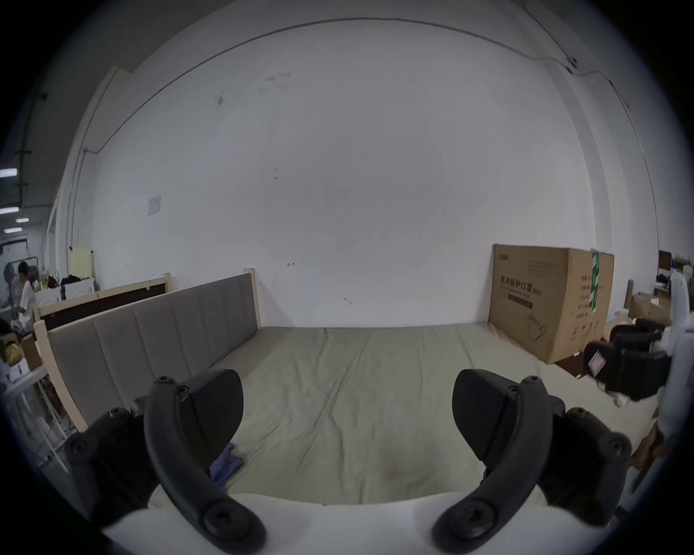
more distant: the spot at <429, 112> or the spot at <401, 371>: The spot at <429, 112>
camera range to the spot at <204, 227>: 47.7 inches
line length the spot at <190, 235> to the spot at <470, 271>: 76.7 inches
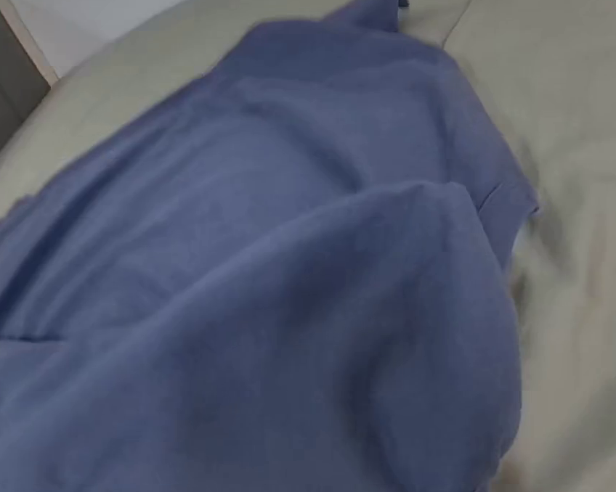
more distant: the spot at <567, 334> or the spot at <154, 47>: The spot at <154, 47>
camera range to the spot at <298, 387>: 6.5 inches
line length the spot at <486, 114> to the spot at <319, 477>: 8.3 inches
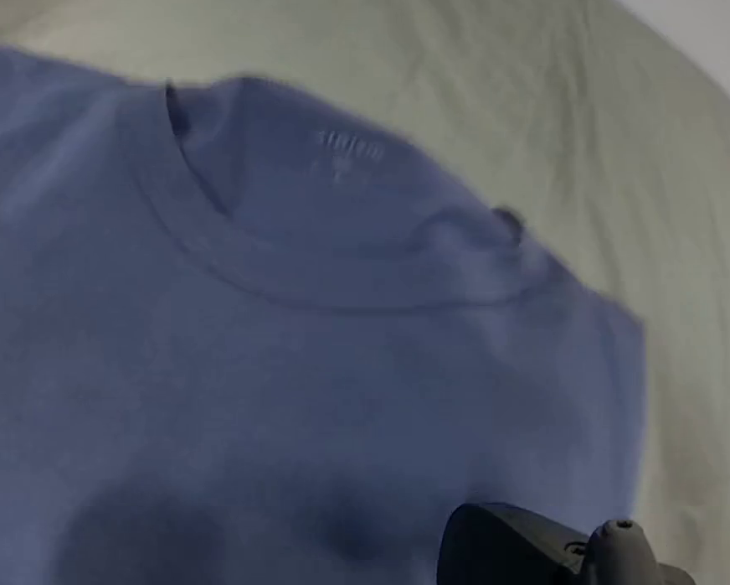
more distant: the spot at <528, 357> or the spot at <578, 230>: The spot at <578, 230>
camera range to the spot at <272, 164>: 6.5 inches
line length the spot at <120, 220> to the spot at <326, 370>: 3.5 inches
